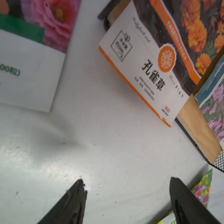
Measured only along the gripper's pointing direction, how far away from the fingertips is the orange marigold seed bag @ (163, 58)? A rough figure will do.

Around 2 in

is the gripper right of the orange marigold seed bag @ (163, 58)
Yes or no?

No

